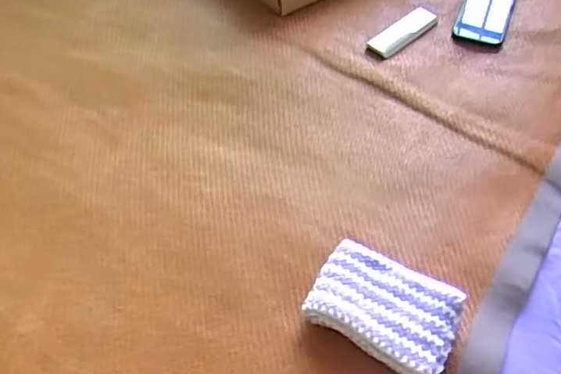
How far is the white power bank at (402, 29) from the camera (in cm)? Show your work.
Edges: (374, 53), (433, 13)
True size ≈ 11.2 cm
Size in the image = √((433 - 374)² + (53 - 13)²) = 71 px
Focal length ≈ 560 px
Distance = focal length × true size / size in the image = 560 × 11.2 / 71 = 88.3 cm
